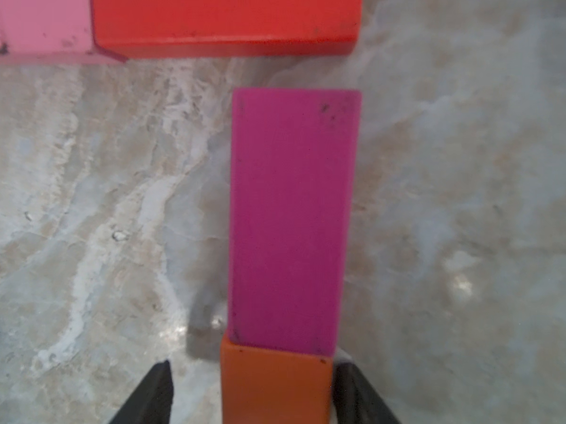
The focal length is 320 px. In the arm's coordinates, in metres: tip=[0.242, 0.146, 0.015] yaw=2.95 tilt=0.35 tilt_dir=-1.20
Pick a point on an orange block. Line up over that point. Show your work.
Orange block: pixel (275, 412)
Where the gripper would land: (261, 382)
Offset right in the picture ≈ 0.006 m
Offset up in the picture ≈ -0.003 m
Picture right, in the arm's axes = (cos(yaw), sin(yaw)) = (cos(2.95), sin(2.95)) = (-0.982, 0.190)
Picture up, in the arm's axes = (-sin(yaw), cos(yaw)) = (-0.190, -0.982)
Move = offset right × picture right + offset up × picture up = 0.006 × (-0.982, 0.190) + (-0.003) × (-0.190, -0.982) = (-0.005, 0.004) m
Target = tip + move = (0.242, 0.146) + (-0.005, 0.004) = (0.237, 0.150) m
Distance to move = √((-0.005)² + 0.004²) = 0.006 m
Already lined up (within 0.02 m)? 0.006 < 0.02, so yes
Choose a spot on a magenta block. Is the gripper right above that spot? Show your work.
Magenta block: pixel (292, 221)
Where the gripper would land: (261, 382)
Offset right in the picture ≈ 0.009 m
Offset up in the picture ≈ 0.048 m
Picture right, in the arm's axes = (cos(yaw), sin(yaw)) = (cos(2.95), sin(2.95)) = (-0.982, 0.190)
Picture up, in the arm's axes = (-sin(yaw), cos(yaw)) = (-0.190, -0.982)
Move = offset right × picture right + offset up × picture up = 0.009 × (-0.982, 0.190) + 0.048 × (-0.190, -0.982) = (-0.018, -0.045) m
Target = tip + move = (0.242, 0.146) + (-0.018, -0.045) = (0.224, 0.101) m
Distance to move = √((-0.018)² + (-0.045)²) = 0.048 m
Lined up (within 0.02 m)? 0.048 ≥ 0.02, so no
